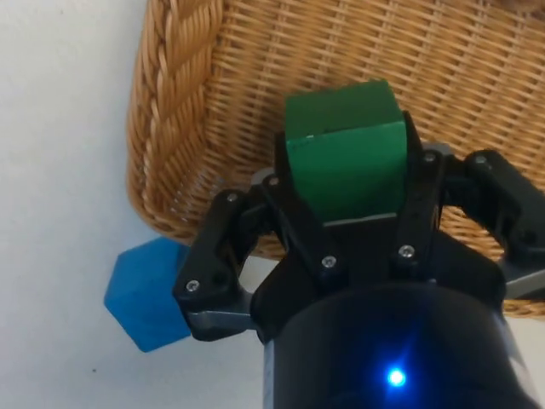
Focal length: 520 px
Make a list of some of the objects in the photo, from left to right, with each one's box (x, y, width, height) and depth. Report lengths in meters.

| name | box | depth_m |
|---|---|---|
| blue block | [104, 238, 86, 114] | 0.313 |
| brown wicker basket | [128, 0, 417, 243] | 0.287 |

